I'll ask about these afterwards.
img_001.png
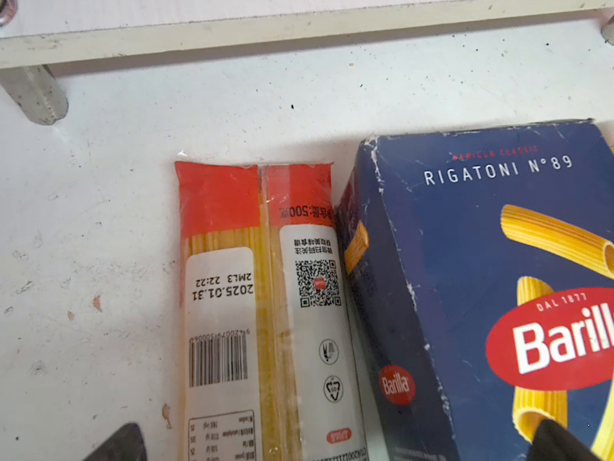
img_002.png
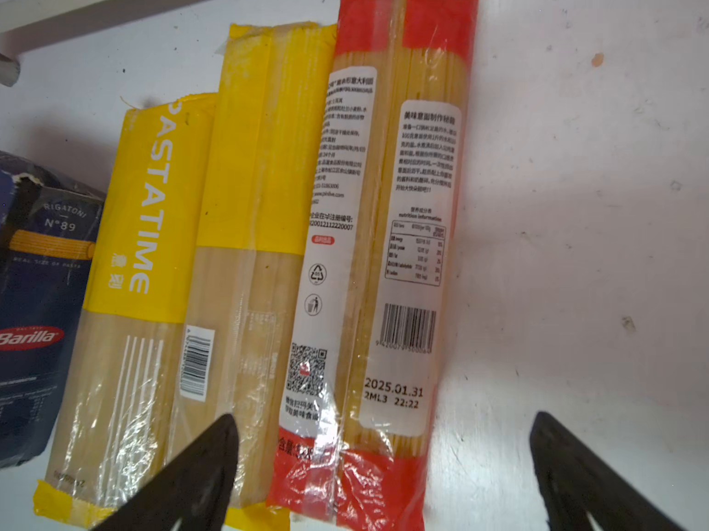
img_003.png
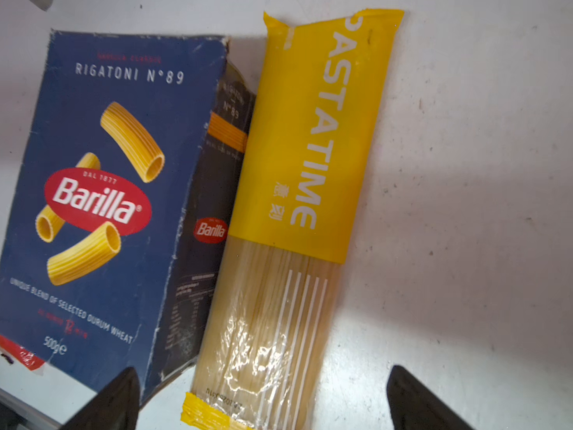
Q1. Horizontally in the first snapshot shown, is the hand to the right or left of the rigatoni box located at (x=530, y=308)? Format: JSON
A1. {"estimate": "left"}

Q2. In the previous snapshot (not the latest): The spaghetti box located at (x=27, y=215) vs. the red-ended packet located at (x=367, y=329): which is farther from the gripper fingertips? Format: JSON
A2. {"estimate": "spaghetti box"}

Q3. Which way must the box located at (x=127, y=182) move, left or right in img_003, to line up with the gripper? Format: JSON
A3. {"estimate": "right"}

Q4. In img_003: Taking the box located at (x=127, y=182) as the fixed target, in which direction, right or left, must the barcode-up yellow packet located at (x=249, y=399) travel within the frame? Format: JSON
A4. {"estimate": "left"}

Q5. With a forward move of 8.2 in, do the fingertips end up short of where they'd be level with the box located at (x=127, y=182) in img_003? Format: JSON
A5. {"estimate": false}

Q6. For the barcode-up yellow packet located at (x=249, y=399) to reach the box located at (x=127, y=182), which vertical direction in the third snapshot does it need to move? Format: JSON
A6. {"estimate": "up"}

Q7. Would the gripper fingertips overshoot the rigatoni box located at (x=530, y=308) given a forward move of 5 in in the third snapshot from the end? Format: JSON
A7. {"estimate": true}

